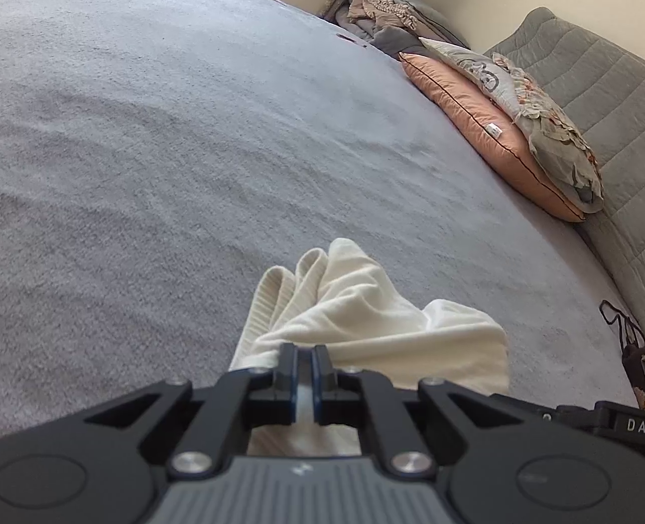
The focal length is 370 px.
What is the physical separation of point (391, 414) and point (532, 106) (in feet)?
2.748

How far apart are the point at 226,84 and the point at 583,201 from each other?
2.960ft

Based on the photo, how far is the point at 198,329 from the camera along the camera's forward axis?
16.3cm

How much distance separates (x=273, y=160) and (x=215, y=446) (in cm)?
25.9

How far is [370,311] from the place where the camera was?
0.177m

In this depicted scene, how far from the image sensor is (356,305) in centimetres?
17.5

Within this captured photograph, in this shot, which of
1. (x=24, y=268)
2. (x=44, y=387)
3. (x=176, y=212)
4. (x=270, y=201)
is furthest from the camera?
(x=270, y=201)

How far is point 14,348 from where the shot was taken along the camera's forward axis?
4.23 inches

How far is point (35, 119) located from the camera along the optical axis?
18.5cm

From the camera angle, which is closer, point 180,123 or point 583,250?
point 180,123

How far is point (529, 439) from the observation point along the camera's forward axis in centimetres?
6.3

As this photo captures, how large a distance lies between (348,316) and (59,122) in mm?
225

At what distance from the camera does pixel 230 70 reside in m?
0.389

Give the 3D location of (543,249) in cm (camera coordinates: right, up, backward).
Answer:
(38.6, 2.1, -57.1)

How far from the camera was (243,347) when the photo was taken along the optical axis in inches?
6.51

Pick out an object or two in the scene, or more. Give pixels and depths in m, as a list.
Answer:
- grey bedspread [114, 122]: 0.223 m

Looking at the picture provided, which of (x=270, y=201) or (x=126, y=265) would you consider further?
(x=270, y=201)

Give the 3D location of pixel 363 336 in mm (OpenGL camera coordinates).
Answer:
(19, -35, -174)
